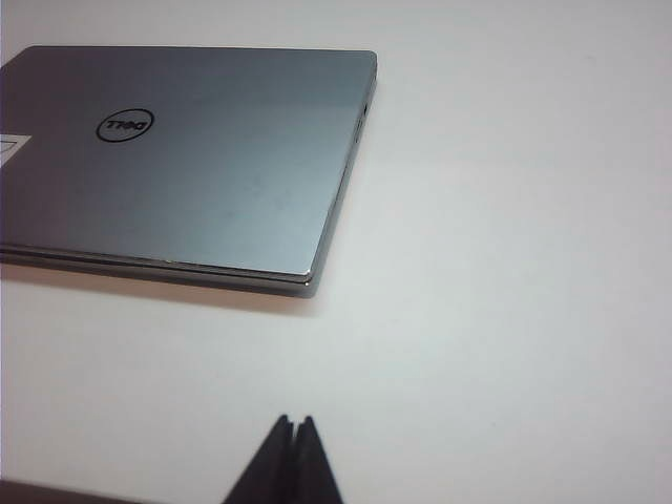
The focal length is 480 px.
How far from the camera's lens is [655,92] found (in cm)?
34.6

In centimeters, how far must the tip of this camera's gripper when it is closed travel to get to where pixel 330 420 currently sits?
11.7

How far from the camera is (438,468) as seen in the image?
0.627 feet

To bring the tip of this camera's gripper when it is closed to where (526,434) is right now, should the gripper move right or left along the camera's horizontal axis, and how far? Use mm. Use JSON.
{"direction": "right", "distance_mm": 85}

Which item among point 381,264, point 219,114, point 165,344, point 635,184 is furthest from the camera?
point 219,114

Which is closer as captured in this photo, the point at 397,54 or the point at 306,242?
the point at 306,242

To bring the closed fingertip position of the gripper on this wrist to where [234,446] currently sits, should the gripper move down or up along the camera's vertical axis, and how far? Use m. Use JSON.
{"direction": "down", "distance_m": 0.046}

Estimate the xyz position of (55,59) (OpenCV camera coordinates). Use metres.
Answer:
(-0.248, -0.165, 0.413)

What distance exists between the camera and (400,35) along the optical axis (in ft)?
1.430

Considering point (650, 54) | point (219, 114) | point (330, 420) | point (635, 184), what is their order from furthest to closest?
point (650, 54) → point (219, 114) → point (635, 184) → point (330, 420)

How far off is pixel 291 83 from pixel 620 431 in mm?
297

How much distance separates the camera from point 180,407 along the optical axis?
0.709ft

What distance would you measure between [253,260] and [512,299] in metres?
0.133

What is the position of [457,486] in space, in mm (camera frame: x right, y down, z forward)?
(45, 92, 186)

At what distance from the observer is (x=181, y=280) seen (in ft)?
0.857

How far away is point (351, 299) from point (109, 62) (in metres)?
0.310

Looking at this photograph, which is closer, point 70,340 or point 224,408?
point 224,408

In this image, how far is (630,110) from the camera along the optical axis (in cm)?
33.4

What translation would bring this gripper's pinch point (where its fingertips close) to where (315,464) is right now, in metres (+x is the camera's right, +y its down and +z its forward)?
(0.004, 0.000, -0.012)

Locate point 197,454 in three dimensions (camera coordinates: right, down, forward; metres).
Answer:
(-0.061, 0.086, 0.202)

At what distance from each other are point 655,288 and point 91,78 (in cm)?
41.6

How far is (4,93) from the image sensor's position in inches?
14.98

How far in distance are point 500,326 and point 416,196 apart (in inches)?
3.92

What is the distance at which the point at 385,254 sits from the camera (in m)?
0.266

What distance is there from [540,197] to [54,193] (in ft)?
0.966

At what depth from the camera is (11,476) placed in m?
0.201

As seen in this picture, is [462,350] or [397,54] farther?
[397,54]
